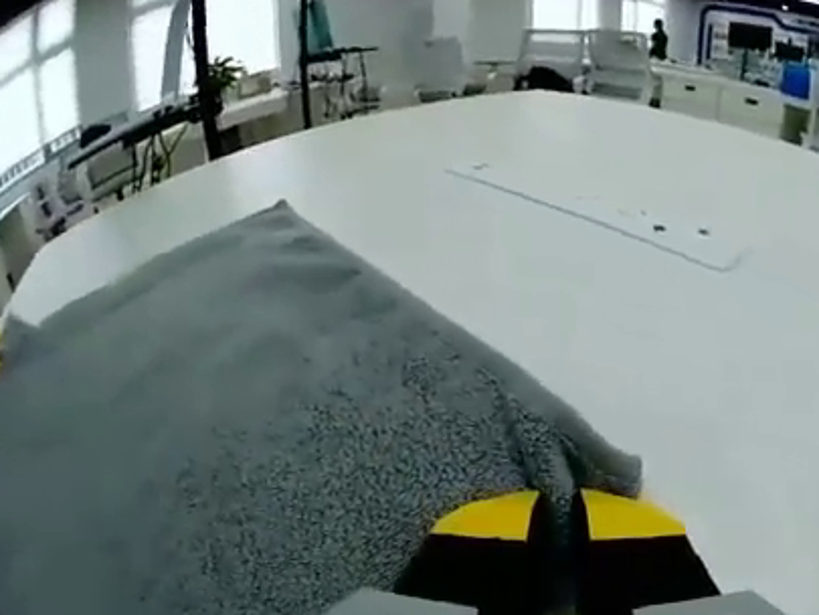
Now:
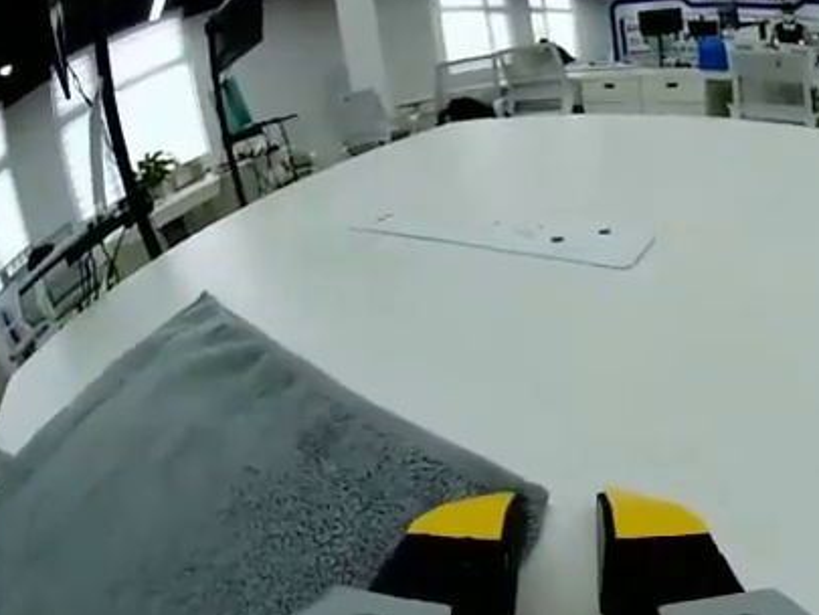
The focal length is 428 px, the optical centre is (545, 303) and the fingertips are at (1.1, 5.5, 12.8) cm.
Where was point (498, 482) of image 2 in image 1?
[598, 449]
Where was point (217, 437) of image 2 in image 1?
[295, 351]
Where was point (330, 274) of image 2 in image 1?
[427, 209]
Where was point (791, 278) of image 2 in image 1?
out of view
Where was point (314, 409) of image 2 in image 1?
[418, 342]
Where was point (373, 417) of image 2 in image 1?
[487, 362]
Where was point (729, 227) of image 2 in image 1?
[812, 255]
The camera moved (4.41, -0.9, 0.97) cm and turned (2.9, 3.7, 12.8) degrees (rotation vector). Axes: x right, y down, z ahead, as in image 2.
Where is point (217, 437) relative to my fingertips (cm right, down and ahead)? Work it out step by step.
Match in image 1: (295, 351)
Lens distortion: too large to triangulate
Depth ≈ 15.9 cm
Right of the camera ≈ -16.4 cm
Down from the camera ≈ 6.7 cm
Offset = (right, down, depth) - fingertips = (-16.4, 6.7, 15.9) - (1.1, 5.5, 12.8) = (-17.5, 1.2, 3.1) cm
Would closing now pinch that exact spot? no
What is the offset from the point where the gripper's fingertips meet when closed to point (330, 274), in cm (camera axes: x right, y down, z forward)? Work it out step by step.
Match in image 1: (427, 209)
Lens distortion: too large to triangulate
Depth ≈ 30.9 cm
Right of the camera ≈ -17.1 cm
Down from the camera ≈ -2.4 cm
Offset = (right, down, depth) - fingertips = (-17.1, -2.4, 30.9) - (1.1, 5.5, 12.8) = (-18.2, -7.9, 18.1) cm
Would closing now pinch that exact spot? no
